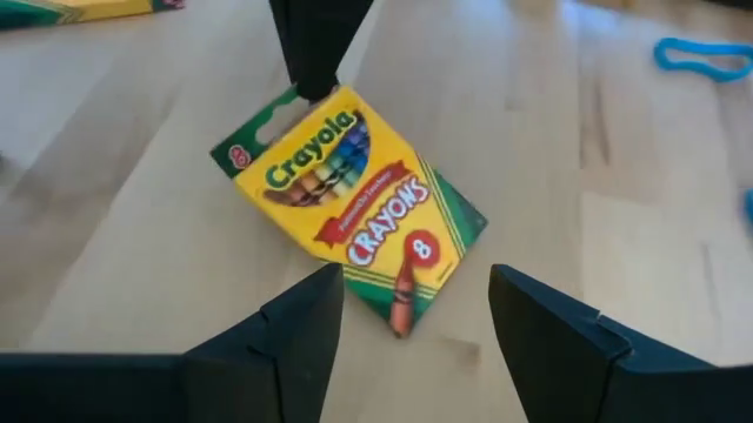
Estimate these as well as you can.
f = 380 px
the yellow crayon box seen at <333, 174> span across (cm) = 6.9
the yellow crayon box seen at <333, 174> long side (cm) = 11.1
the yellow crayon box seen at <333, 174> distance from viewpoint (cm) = 16.8
